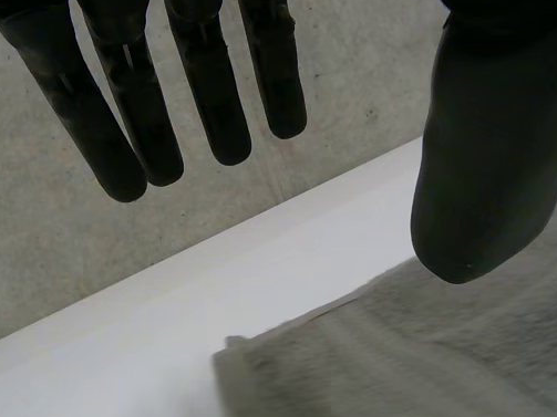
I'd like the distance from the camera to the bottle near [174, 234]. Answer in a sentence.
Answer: This image doesn't seem to have a bottle in it.
